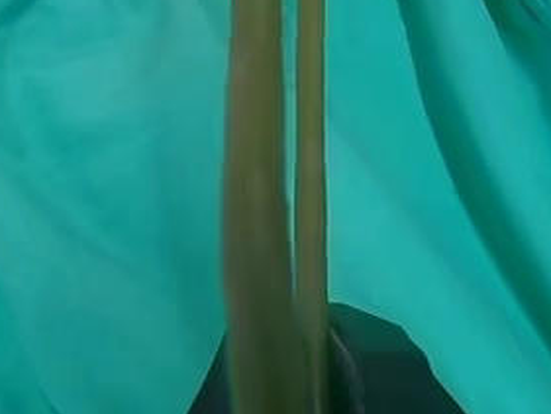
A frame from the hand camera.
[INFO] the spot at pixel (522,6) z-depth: 18 centimetres
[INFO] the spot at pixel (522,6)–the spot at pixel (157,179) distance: 9 centimetres
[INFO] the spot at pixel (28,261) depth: 17 centimetres
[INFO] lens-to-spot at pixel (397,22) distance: 20 centimetres
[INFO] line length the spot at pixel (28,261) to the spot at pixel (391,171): 8 centimetres
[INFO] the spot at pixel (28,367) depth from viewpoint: 16 centimetres
